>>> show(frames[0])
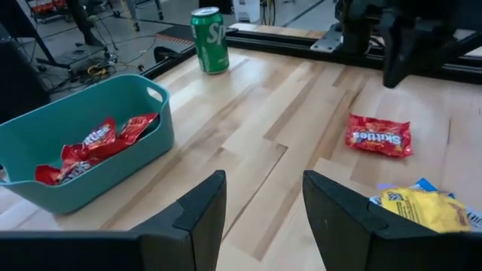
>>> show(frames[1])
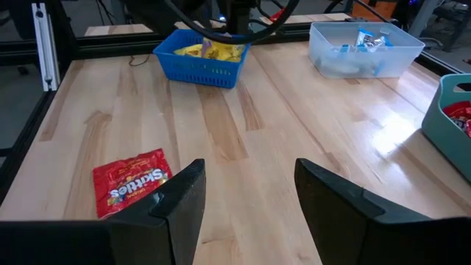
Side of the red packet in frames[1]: left.
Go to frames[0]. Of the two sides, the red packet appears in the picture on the right.
